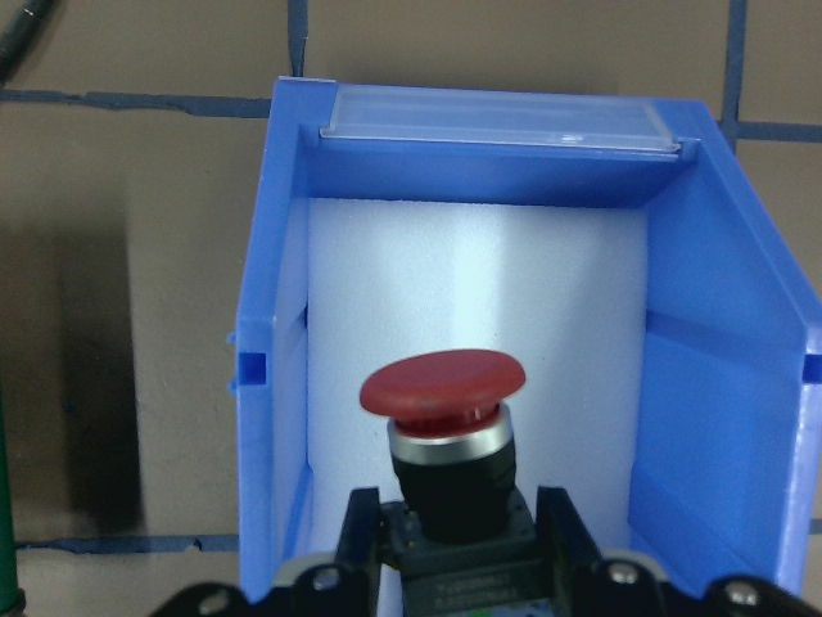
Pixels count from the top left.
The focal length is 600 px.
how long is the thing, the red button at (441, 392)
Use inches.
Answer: About 1.6 inches.
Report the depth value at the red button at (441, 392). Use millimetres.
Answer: Looks like 142 millimetres.
